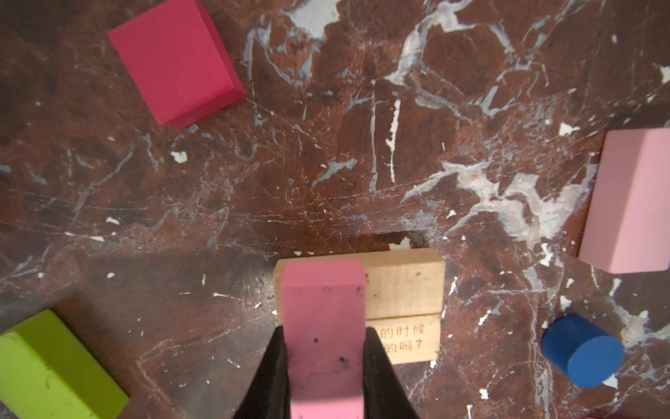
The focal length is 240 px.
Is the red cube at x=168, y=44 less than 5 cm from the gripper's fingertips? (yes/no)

no

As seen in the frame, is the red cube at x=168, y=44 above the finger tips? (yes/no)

yes

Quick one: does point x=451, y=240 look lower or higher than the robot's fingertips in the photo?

higher

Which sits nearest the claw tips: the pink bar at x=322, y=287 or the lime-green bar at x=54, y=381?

the pink bar

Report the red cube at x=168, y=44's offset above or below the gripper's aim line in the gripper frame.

up 9.8 cm

